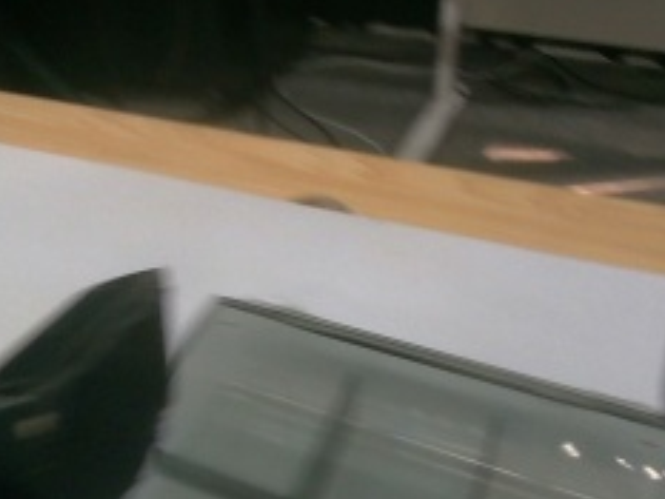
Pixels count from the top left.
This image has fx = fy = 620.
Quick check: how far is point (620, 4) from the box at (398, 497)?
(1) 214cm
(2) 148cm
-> 2
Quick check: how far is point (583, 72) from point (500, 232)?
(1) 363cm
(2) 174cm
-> 2
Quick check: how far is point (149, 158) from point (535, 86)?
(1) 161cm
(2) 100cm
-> 1
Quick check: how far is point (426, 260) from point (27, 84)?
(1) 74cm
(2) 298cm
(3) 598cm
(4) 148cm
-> 4
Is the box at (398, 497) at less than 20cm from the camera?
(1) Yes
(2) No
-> 2
